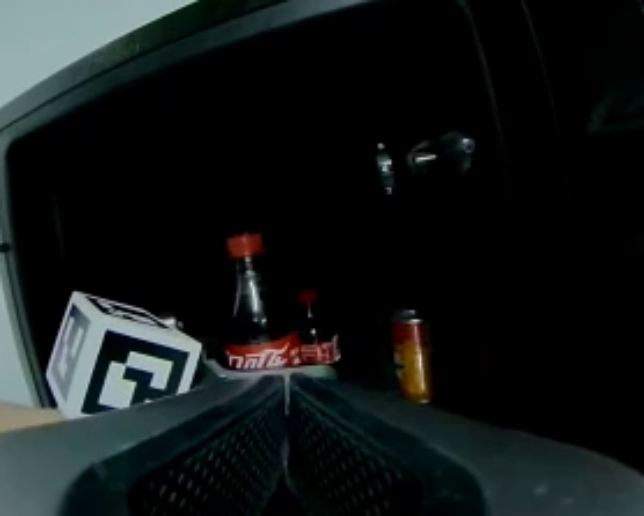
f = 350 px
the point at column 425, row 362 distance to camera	432 millimeters
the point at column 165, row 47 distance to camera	155 millimeters
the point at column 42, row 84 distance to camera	181 millimeters
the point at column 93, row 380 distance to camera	178 millimeters
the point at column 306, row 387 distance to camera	103 millimeters
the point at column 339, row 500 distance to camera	92 millimeters
